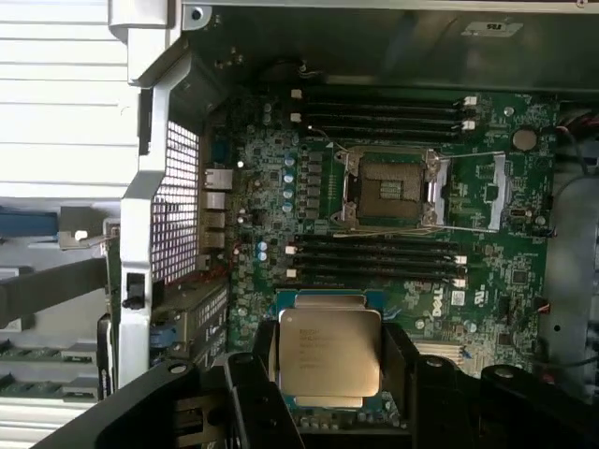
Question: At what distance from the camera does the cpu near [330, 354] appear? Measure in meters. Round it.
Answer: 0.13 m.

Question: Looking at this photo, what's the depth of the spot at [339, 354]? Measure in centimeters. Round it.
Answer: 13 cm.

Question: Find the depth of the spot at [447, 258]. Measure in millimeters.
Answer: 331 mm.

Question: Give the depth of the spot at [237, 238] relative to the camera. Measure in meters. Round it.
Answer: 0.34 m.

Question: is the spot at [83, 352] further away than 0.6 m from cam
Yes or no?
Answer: No.

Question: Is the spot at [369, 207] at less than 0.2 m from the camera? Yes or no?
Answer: No.

